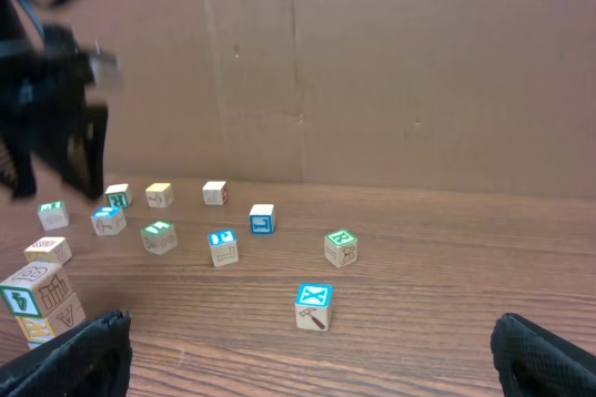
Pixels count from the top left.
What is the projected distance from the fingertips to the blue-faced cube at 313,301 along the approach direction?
about 0.185 metres
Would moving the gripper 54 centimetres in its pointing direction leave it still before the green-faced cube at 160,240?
nope
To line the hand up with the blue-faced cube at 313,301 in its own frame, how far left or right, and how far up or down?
left: 0.008 metres, then down: 0.148 metres
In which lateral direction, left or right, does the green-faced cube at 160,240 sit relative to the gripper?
left
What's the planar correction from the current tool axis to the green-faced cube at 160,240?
left: 0.205 metres, then down: 0.165 metres
